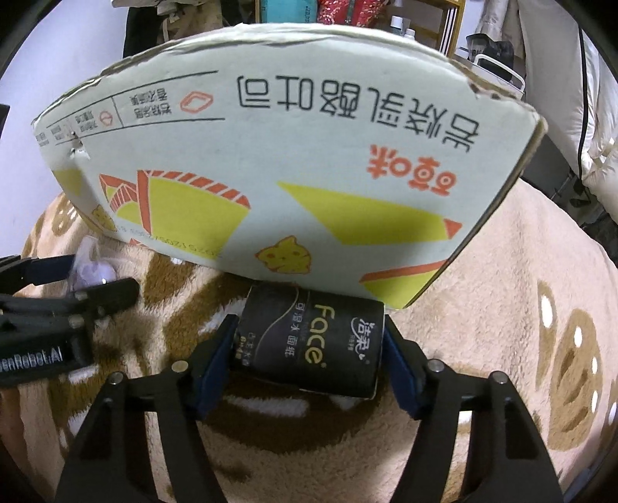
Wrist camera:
> How far back from the lens is the tissue pack? I need it in millimeters. A rough figure will do. Not visible? Then just say 'not visible'.
The depth is 94 millimeters.
> How far into the scene is the blanket at <502, 309>, counting from the camera? I need it in millimeters. A rough figure will do. Not visible? Then just say 'not visible'.
The blanket at <502, 309> sits about 125 millimeters away.
